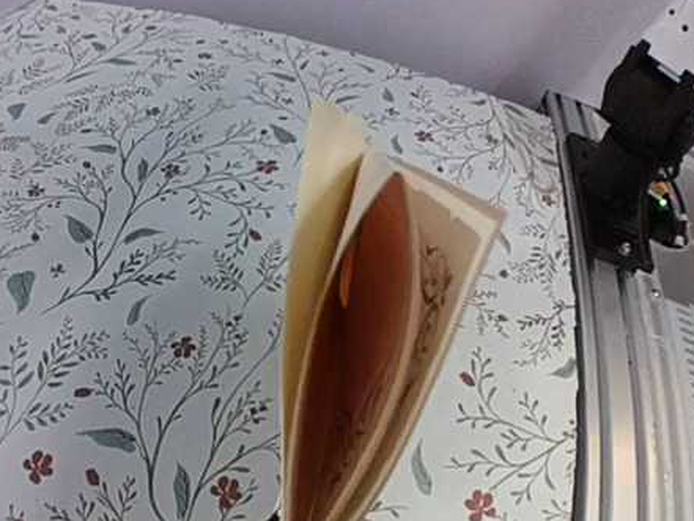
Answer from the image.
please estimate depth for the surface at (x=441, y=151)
0.484m
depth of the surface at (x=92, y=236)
0.330m
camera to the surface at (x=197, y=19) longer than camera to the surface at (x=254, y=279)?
yes
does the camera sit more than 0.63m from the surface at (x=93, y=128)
no
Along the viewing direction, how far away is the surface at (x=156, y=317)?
0.299m
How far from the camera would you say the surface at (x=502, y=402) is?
0.307m
